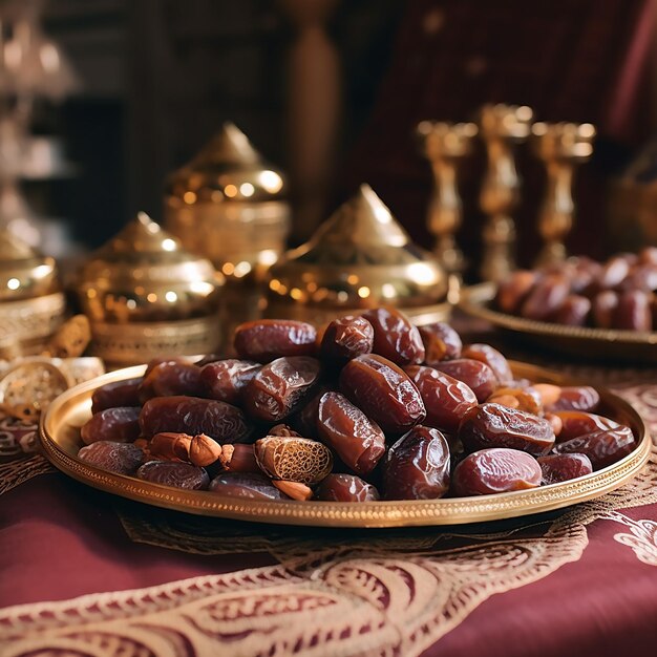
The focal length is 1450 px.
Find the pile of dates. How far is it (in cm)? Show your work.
Location: (347, 417)
Endpoints: (91, 417), (629, 429)
Span in pixels = √((629 − 91)² + (429 − 417)²) = 538 px
Physical span ≈ 20.9 cm
Depth = focal length × physical span ÷ span in pixels = 1450 × 20.9 ÷ 538 = 56.3 cm
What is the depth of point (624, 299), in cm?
86.7
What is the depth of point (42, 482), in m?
0.606
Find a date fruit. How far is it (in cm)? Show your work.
Location: (194, 418)
Endpoints: (141, 412), (251, 425)
Span in pixels = √((251 − 141)² + (425 − 412)²) = 111 px
Physical span ≈ 4.3 cm
Depth = focal length × physical span ÷ span in pixels = 1450 × 4.3 ÷ 111 = 56.2 cm
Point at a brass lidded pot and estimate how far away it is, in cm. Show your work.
Location: (357, 269)
Endpoints: (271, 275), (437, 262)
Span in pixels = √((437 − 271)² + (275 − 262)²) = 167 px
Physical span ≈ 9.5 cm
Depth = focal length × physical span ÷ span in pixels = 1450 × 9.5 ÷ 167 = 82.5 cm
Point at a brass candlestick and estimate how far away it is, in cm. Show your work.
Location: (501, 185)
Endpoints: (494, 279), (505, 105)
Span in pixels = √((505 − 494)² + (279 − 105)²) = 174 px
Physical span ≈ 14.4 cm
Depth = focal length × physical span ÷ span in pixels = 1450 × 14.4 ÷ 174 = 120.0 cm
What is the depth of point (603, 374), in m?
0.856
